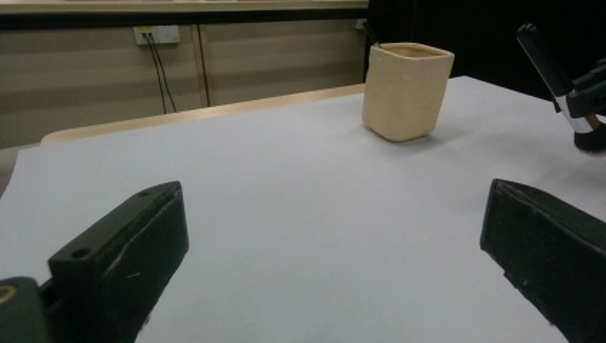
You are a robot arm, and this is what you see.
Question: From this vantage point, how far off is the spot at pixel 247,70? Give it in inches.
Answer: ~62.2 inches

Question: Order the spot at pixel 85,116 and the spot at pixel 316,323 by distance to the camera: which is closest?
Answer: The spot at pixel 316,323

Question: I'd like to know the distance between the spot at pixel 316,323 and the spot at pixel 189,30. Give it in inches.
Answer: ~57.3 inches

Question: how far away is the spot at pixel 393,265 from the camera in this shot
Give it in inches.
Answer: ~9.2 inches

